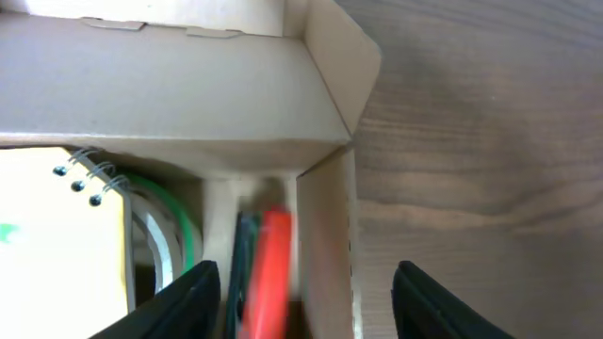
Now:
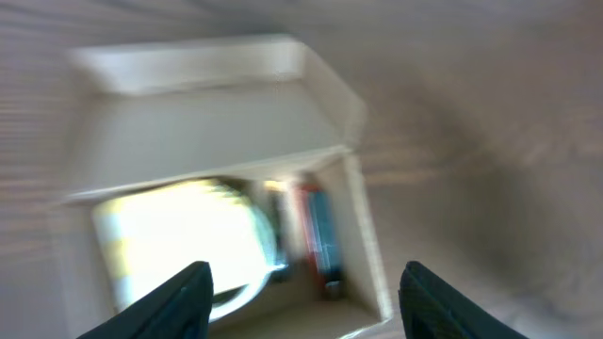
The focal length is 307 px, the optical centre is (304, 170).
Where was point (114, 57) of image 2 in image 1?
out of view
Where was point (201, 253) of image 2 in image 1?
[6, 294]
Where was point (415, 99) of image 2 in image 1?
[470, 110]
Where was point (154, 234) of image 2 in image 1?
out of view
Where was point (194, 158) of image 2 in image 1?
[51, 109]
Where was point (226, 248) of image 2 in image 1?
[65, 292]
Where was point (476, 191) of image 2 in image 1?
[538, 260]
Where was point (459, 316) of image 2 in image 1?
on the gripper
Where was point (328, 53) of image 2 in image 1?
[357, 23]
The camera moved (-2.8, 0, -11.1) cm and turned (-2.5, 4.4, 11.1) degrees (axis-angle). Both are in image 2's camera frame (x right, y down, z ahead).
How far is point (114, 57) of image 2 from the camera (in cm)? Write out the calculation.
Match in image 1: out of view, so can't triangulate
Depth by eye ≈ 27.0 cm
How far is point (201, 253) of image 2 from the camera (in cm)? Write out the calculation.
Match in image 1: (6, 294)
Lens distortion: small
Corrected for the turn = (6, 294) rotated by (2.5, -4.4, -11.1) degrees = (-5, 348)
Shift in x = -5 − 201 = -206 px
Pixels from centre = -5 − 304 = -309 px
Depth = (focal length × move right − pixels from centre × move ahead) / shift = (307 × (-2.8) − (-309) × (-11.1)) / (-206) = (-859.6 − 3429.9) / (-206) = -4289.5 / (-206) = 20.8 cm
